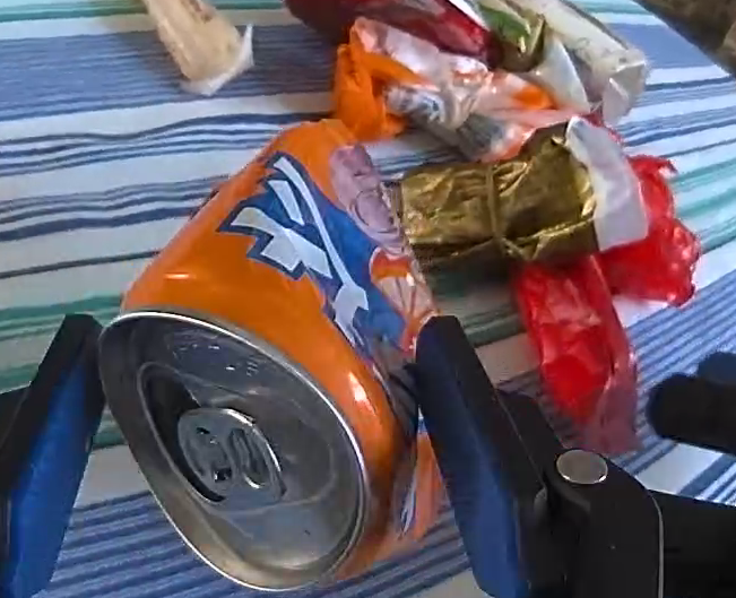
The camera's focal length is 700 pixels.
farther from camera (the surface at (423, 152) vs the surface at (478, 393)):
The surface at (423, 152).
farther from camera (the surface at (236, 487) vs the surface at (80, 557)):
The surface at (80, 557).
farther from camera (the surface at (701, 459) vs the surface at (410, 312)):
The surface at (701, 459).
measured depth of the surface at (214, 426):
4.3 inches.
Euclidean the surface at (701, 459)–the surface at (236, 487):
7.9 inches.
the surface at (214, 426)–the surface at (410, 312) distance:
1.6 inches.
point-to-point distance the surface at (423, 152)–the surface at (80, 557):
7.8 inches.
